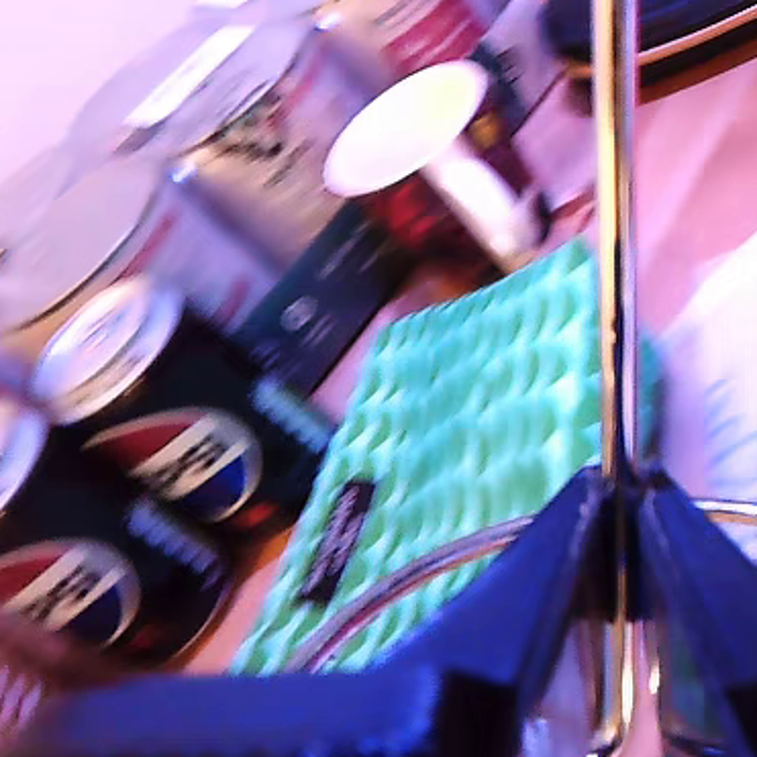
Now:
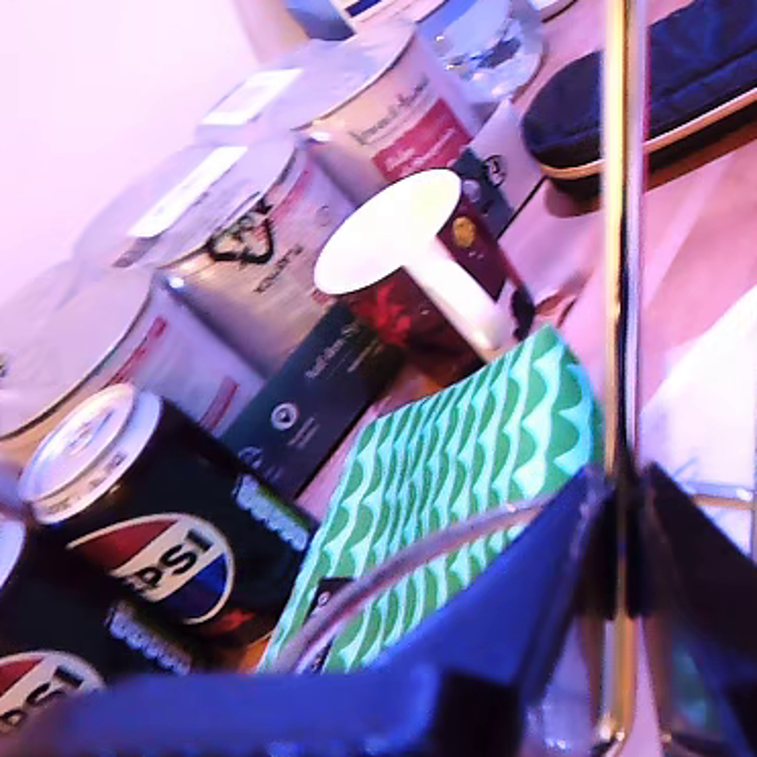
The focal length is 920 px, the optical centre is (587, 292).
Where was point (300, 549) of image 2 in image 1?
[318, 451]
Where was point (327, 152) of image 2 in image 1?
[336, 40]
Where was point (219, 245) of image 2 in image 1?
[226, 138]
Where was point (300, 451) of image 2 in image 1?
[317, 346]
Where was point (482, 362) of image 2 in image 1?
[503, 270]
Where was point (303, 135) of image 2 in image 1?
[309, 23]
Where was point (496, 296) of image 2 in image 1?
[518, 196]
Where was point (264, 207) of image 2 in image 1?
[271, 98]
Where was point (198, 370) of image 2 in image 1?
[211, 263]
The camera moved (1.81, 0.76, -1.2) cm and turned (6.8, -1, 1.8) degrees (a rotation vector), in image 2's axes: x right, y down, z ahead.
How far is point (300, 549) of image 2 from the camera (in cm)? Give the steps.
Match in image 1: (318, 451)
Lens distortion: small
Without the rotation = (318, 451) rotated by (-6.8, 1, -1.8) degrees = (335, 574)
Shift in x = 335 - 300 = 35 px
Pixels from centre = 335 - 587 = -252 px
Depth = (focal length * move right - pixels from centre * move ahead) / shift = (920 * 1.81 - (-252) * (-1.2)) / 35 = (1665.2 - 302.4) / 35 = 1362.8 / 35 = 38.9 cm
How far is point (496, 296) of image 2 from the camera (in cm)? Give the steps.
Match in image 1: (518, 196)
Lens distortion: small
Without the rotation = (518, 196) rotated by (-6.8, 1, -1.8) degrees = (533, 308)
Shift in x = 533 - 496 = 37 px
Pixels from centre = 533 - 587 = -54 px
Depth = (focal length * move right - pixels from centre * move ahead) / shift = (920 * 1.81 - (-54) * (-1.2)) / 37 = (1665.2 - 64.8) / 37 = 1600.4 / 37 = 43.3 cm
